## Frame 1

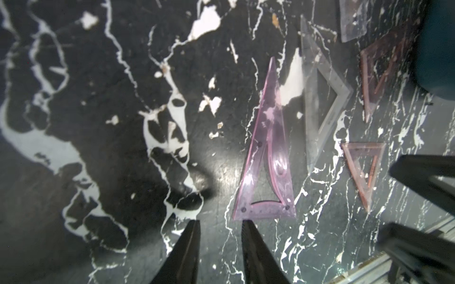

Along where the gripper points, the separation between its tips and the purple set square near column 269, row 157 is 43 mm.
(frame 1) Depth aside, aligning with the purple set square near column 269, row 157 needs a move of 36 mm right and 19 mm up.
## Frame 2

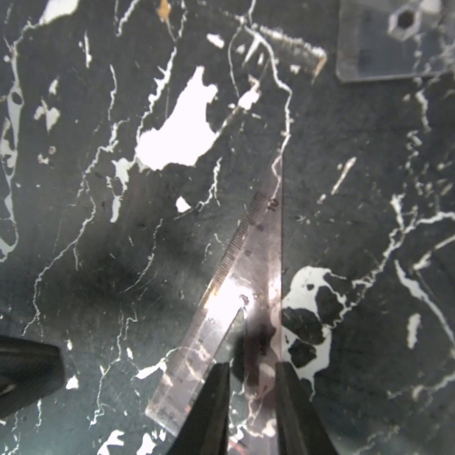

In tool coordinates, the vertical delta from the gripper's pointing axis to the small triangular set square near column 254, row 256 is 37 mm up.
